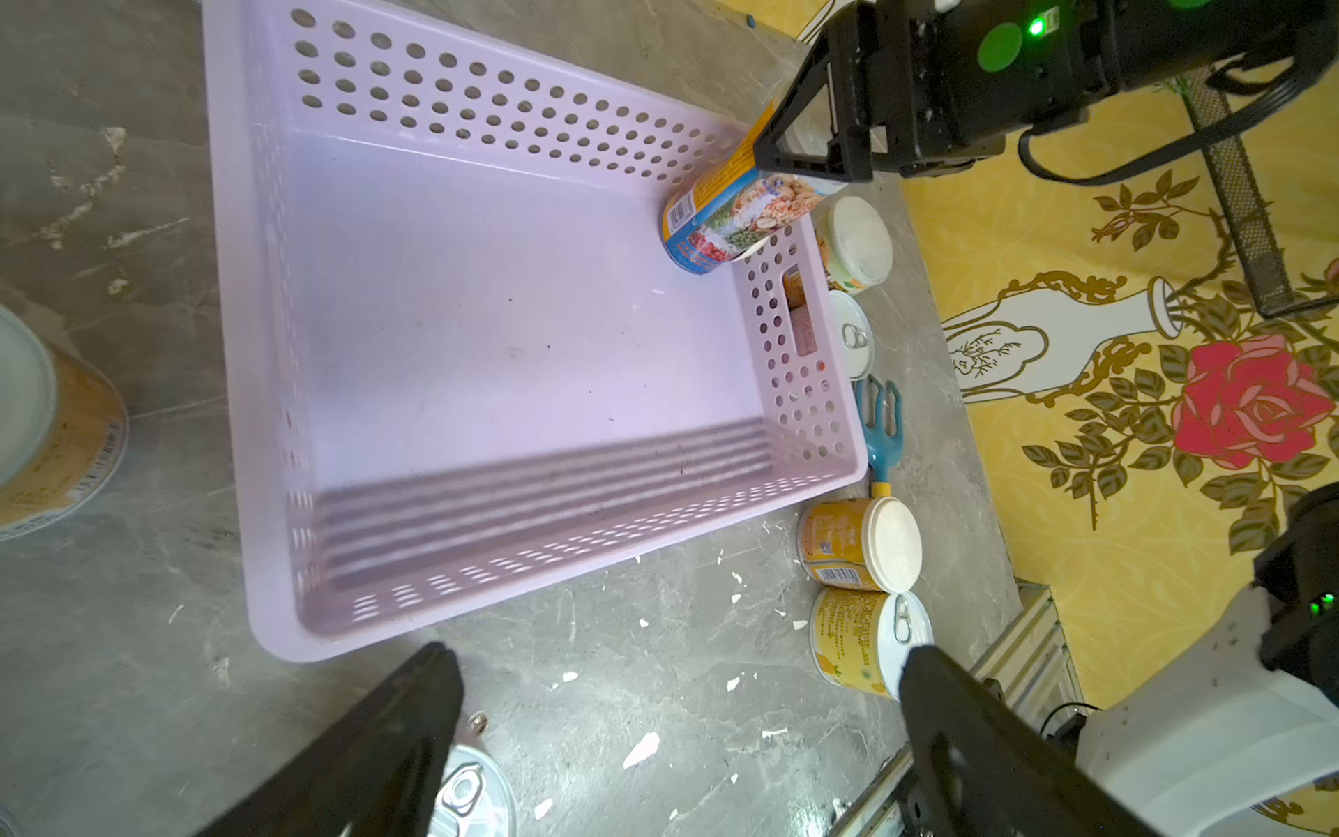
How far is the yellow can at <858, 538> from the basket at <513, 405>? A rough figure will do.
roughly 262 mm
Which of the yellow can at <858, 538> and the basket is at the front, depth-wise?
the basket
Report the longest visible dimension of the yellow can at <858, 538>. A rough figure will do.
roughly 93 mm
